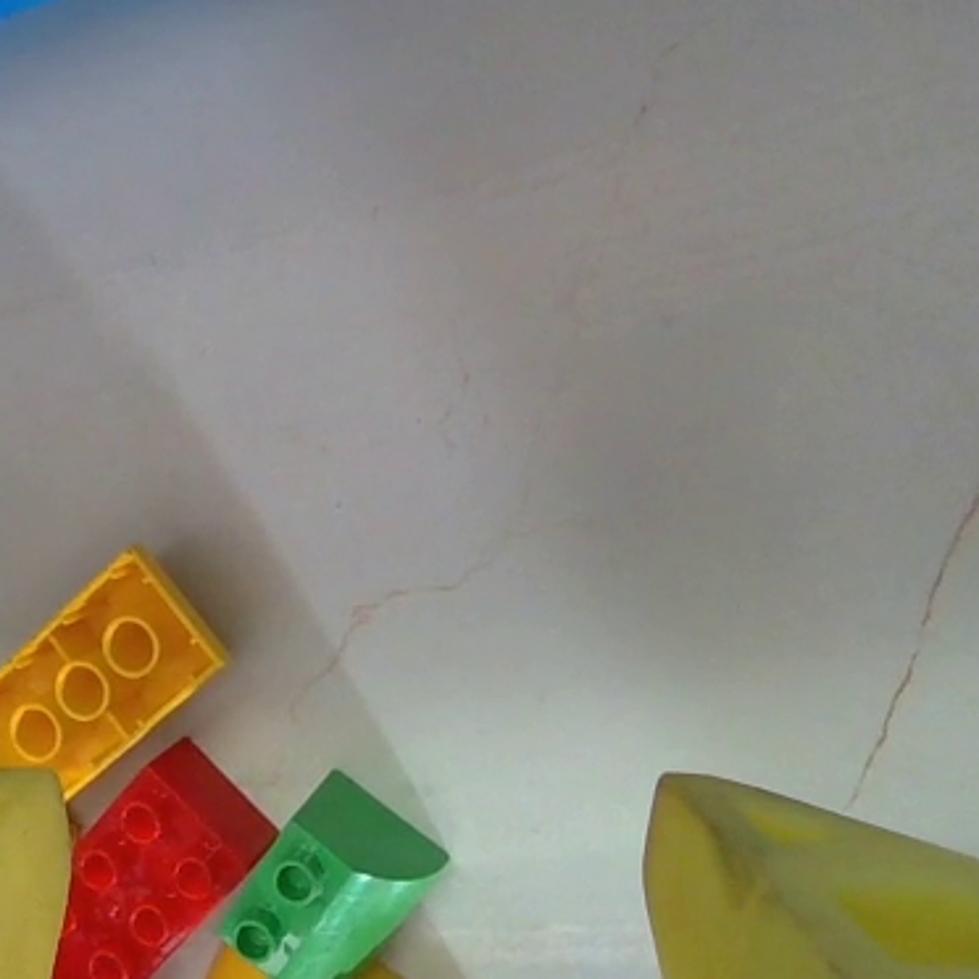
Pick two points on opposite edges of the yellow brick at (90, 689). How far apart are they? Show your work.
True span: about 3.2 cm
Opposite edges: (40, 635), (139, 741)
Span in pixels = sqrt((139 - 40)^2 + (741 - 635)^2) = 145 px
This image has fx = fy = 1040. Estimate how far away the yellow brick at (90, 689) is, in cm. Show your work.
Depth = focal length * true span / span in pixels = 1040 * 3.2 / 145 = 23.0 cm
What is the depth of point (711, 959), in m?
0.080
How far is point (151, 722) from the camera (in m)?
0.214
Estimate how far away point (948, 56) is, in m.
0.182
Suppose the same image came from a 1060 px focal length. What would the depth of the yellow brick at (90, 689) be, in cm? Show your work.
Depth = focal length * true span / span in pixels = 1060 * 3.2 / 145 = 23.4 cm
